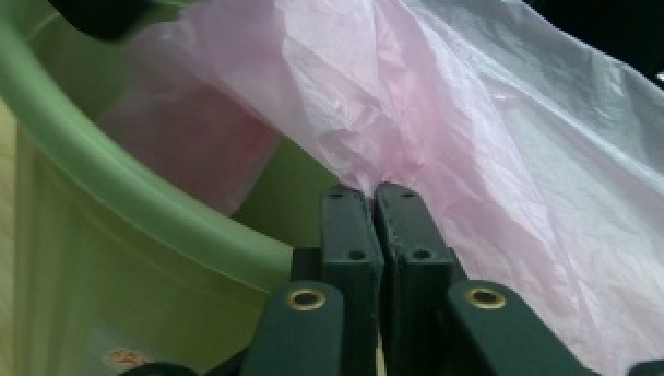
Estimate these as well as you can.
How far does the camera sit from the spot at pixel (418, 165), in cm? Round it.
The depth is 14cm.
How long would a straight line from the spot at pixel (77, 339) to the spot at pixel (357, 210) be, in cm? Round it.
approx 13cm
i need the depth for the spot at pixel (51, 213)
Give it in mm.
It's roughly 139mm from the lens.
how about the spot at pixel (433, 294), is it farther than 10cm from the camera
No
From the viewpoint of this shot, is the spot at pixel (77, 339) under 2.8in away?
No
